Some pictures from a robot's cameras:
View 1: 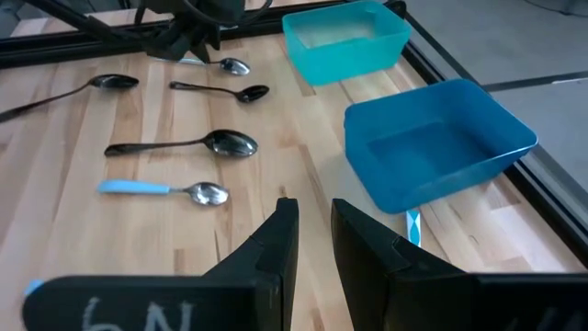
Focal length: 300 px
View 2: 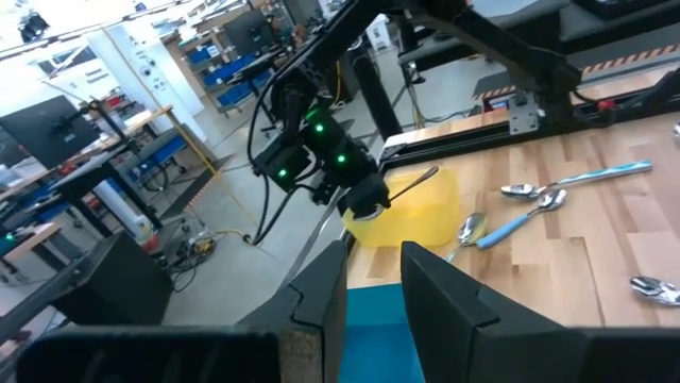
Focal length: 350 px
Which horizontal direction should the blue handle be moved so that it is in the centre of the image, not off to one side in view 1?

Right.

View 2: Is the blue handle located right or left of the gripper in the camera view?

Right.

